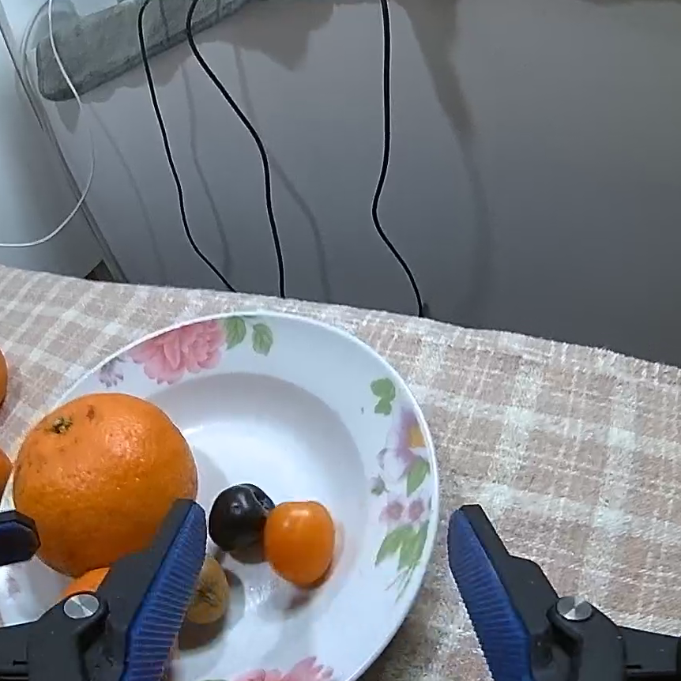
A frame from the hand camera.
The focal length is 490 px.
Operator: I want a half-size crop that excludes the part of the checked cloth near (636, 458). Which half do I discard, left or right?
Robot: Right
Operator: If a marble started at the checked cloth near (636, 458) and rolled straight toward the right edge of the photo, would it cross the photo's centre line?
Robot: No
